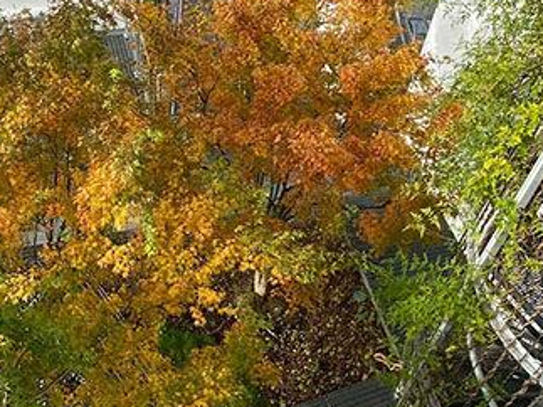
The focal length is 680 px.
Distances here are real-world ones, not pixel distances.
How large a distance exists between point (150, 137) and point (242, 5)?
5.75m

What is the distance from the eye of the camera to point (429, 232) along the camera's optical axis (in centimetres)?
1571

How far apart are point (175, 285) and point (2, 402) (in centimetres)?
384

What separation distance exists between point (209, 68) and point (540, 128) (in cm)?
746

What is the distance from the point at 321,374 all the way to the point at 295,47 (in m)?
8.33

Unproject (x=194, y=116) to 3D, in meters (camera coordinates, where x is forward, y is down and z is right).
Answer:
(15.24, -1.96, -1.76)

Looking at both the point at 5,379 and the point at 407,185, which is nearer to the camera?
the point at 5,379

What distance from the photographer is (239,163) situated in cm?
1502

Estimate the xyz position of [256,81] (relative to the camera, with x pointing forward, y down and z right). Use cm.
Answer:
(1474, -265, -34)

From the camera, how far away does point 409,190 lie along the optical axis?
14699 millimetres

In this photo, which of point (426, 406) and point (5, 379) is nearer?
point (5, 379)

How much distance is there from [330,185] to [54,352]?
323 inches

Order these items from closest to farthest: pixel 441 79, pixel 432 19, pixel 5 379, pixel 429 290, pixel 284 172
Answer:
pixel 5 379, pixel 429 290, pixel 284 172, pixel 441 79, pixel 432 19

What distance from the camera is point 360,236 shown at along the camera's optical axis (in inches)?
737

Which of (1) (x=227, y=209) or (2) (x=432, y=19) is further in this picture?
(2) (x=432, y=19)

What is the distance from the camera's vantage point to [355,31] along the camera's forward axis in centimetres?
1532

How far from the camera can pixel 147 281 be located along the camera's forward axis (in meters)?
13.0

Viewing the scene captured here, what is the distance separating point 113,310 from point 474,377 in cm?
638

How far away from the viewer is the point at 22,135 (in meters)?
11.7

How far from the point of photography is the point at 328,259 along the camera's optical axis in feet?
60.6

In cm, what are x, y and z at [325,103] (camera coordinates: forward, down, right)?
(1509, -221, 117)

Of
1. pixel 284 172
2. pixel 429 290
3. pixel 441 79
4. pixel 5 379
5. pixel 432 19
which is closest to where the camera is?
pixel 5 379

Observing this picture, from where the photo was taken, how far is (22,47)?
14.9 meters
